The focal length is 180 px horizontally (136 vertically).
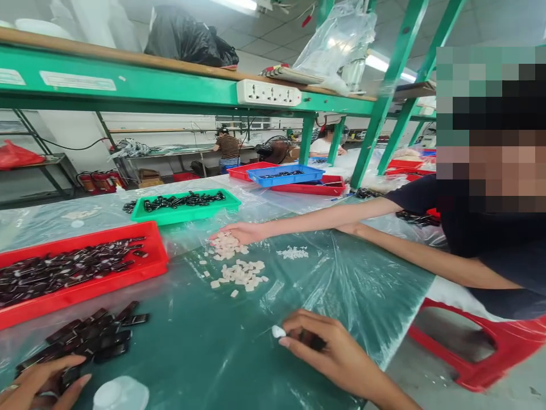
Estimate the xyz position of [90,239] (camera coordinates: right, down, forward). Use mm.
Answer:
(-541, 136, 463)

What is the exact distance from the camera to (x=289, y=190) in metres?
0.910

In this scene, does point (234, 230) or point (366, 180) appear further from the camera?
point (366, 180)

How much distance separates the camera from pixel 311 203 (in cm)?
82.8

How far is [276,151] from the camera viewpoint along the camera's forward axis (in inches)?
65.92

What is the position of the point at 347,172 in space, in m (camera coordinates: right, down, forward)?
(0.447, -0.265, 1.147)

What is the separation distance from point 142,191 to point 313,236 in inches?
35.70

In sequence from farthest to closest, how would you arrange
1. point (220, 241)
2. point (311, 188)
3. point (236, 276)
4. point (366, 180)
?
1. point (366, 180)
2. point (311, 188)
3. point (220, 241)
4. point (236, 276)

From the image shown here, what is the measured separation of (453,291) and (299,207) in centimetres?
59.3

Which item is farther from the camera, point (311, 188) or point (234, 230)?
point (311, 188)

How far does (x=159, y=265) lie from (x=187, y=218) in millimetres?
258

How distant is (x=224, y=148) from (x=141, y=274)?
2710 millimetres

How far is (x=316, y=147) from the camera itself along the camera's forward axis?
2.129 m

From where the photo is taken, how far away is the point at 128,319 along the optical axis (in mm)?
290

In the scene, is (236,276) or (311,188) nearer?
(236,276)

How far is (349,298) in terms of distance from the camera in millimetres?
371

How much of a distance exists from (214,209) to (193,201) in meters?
0.180

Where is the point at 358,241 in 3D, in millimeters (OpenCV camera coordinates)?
(247, 142, 557)

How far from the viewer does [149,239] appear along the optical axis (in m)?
0.489

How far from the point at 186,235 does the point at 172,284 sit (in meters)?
0.217

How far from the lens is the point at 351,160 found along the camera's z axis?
1309 mm

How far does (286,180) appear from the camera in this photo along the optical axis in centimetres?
88.5

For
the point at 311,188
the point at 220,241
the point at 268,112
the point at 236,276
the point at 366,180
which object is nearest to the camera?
the point at 236,276
